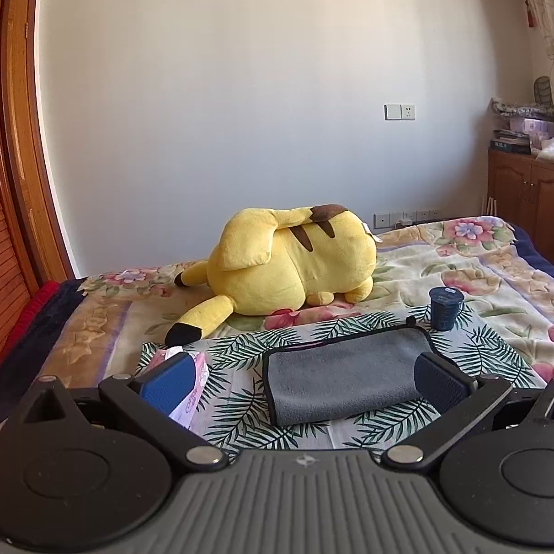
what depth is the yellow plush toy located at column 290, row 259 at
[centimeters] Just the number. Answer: 71.2
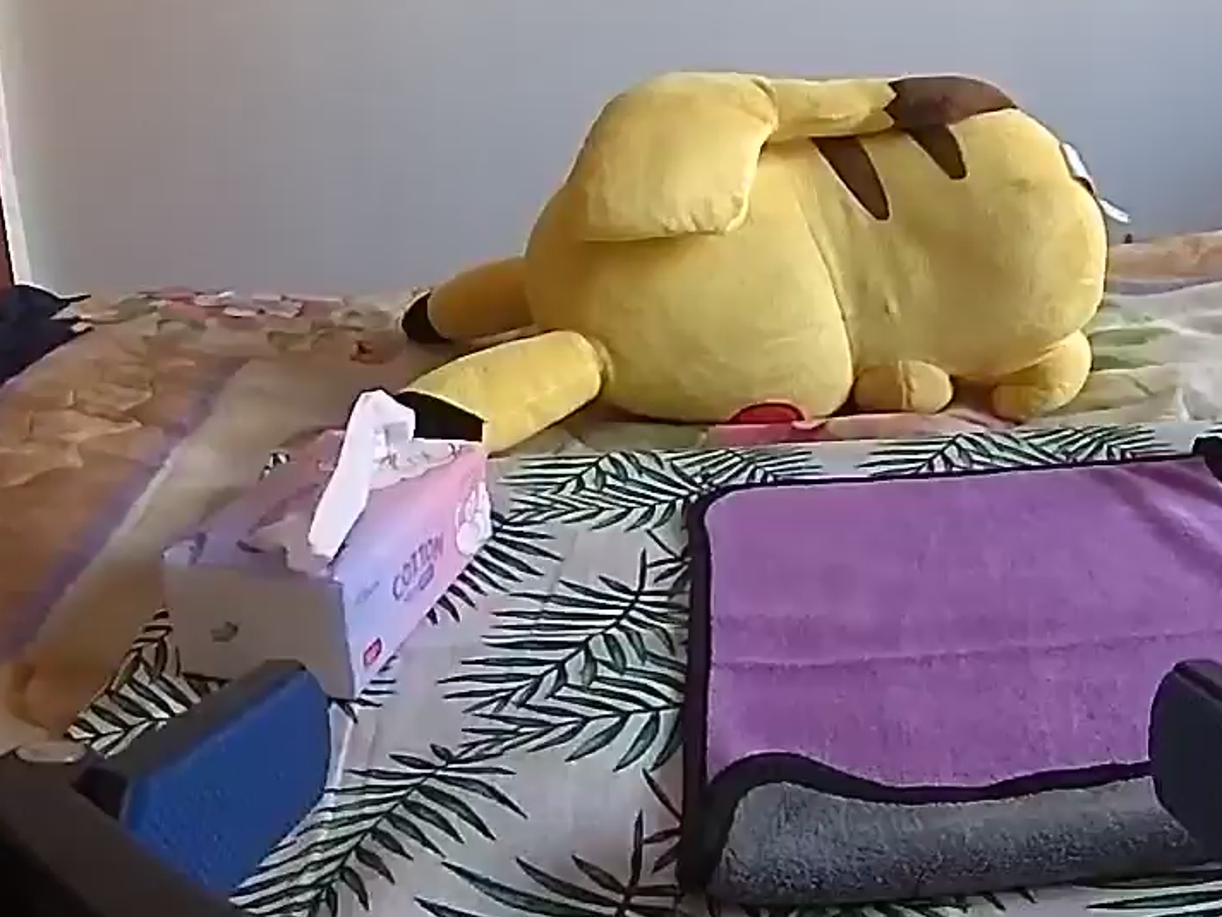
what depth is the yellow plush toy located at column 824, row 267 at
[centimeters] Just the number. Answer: 78.9
